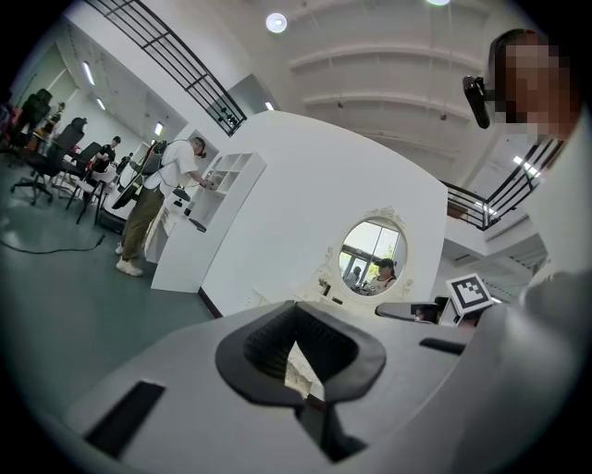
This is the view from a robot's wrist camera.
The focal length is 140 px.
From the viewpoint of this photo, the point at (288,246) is 118 centimetres away.
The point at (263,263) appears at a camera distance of 123 centimetres.
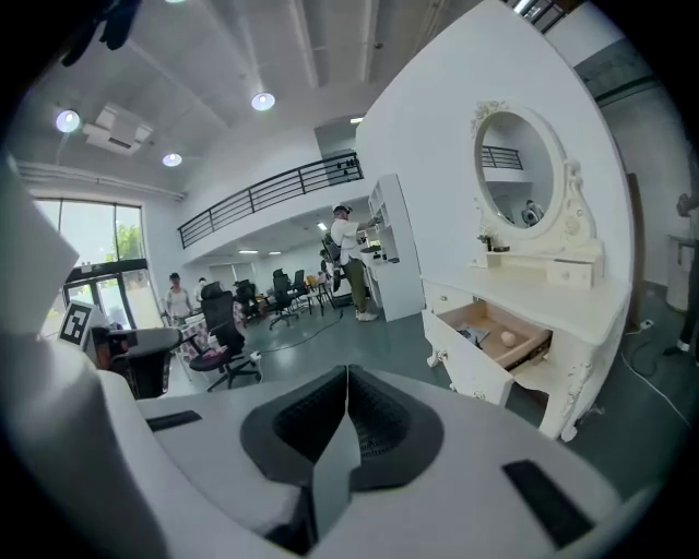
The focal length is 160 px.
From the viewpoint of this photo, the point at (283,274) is 343 centimetres away.
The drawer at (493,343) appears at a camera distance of 42 centimetres.
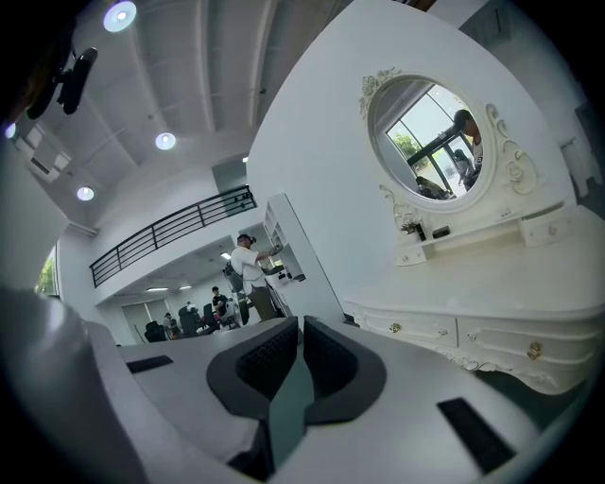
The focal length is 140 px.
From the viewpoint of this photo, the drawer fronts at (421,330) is 32 centimetres away.
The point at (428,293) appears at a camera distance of 33 centimetres.
